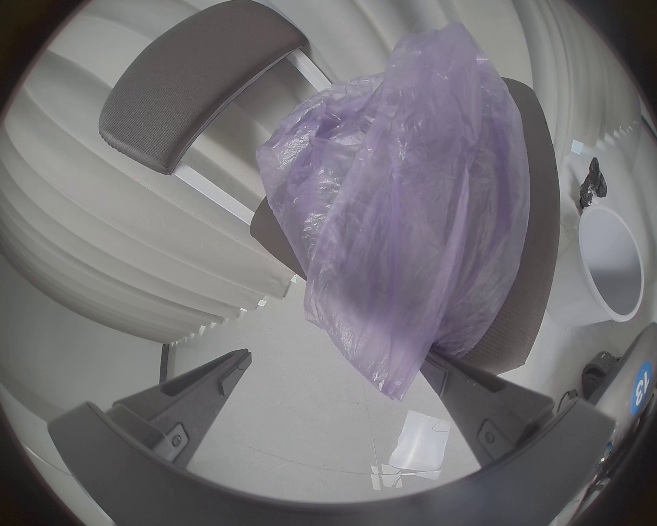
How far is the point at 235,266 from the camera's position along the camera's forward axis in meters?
0.601

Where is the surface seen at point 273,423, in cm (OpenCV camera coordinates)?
(-22.7, 66.0, 56.0)

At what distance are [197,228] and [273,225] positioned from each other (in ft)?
1.295

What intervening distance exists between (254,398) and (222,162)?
92.7cm

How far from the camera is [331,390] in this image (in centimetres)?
51.6

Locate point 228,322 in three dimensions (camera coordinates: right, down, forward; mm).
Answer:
(-637, 370, 1009)

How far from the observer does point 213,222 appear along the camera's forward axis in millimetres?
388

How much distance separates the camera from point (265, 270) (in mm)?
692

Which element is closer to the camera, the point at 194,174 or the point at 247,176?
the point at 194,174

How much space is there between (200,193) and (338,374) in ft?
2.020

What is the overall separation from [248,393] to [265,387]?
0.464ft

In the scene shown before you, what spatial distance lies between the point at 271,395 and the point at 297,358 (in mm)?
223

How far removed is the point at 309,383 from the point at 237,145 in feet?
2.470

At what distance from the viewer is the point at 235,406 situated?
2.306 feet

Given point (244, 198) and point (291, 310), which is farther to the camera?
point (291, 310)

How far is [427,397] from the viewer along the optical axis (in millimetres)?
363

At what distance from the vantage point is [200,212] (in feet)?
1.176

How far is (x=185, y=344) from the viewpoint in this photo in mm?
1328

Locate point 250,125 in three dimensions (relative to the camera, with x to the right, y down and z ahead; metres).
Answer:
(-0.161, -0.288, 0.291)

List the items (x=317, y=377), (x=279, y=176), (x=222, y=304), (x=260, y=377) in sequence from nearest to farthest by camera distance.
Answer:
1. (x=279, y=176)
2. (x=317, y=377)
3. (x=260, y=377)
4. (x=222, y=304)

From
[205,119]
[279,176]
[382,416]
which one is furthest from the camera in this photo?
[382,416]

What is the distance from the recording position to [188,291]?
2.233 feet

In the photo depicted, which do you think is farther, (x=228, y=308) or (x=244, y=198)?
(x=228, y=308)
